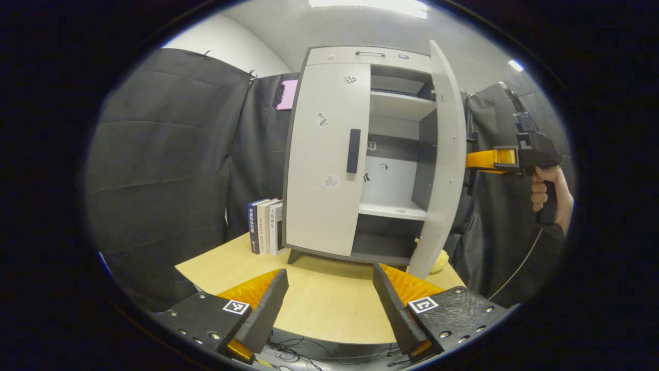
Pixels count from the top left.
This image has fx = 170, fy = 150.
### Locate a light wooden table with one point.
<319, 303>

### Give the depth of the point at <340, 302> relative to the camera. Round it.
18 in

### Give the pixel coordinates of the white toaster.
This image doesn't seem to have a white toaster in it.

